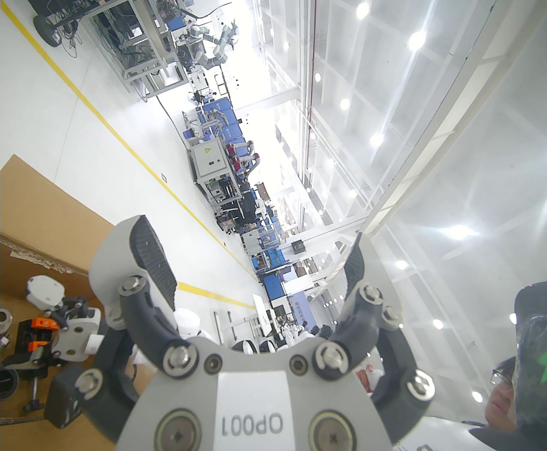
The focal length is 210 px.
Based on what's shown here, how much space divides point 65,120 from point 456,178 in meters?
6.23

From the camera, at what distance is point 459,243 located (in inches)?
172.82

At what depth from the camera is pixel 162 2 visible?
102.00 inches

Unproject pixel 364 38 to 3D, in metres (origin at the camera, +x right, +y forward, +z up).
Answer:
(2.573, 4.678, 4.488)

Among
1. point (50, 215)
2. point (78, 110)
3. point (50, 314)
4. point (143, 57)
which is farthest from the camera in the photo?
point (143, 57)

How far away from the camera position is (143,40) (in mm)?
2952

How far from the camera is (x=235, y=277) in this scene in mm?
5110

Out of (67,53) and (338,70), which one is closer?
(67,53)

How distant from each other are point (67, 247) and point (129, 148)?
2.45m

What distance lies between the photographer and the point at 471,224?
4010 mm

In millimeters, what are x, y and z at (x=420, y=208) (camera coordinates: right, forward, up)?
(4225, 5203, 342)

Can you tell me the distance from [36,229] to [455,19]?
5.51 m

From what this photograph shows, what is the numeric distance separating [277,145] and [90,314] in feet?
31.69

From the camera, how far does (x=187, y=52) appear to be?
3220 millimetres

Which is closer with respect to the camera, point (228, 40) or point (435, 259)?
point (228, 40)

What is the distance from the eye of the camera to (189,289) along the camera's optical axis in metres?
2.53

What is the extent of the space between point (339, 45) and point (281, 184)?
525.6 cm

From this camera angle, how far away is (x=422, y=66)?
148.67 inches

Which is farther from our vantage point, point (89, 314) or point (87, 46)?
point (87, 46)

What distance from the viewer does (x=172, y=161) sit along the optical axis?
3.66m

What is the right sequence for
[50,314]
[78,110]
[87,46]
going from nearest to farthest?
1. [50,314]
2. [78,110]
3. [87,46]

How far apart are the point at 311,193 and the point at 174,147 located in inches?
269.99

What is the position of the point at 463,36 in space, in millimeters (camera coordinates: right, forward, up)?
(3289, 2816, 3000)
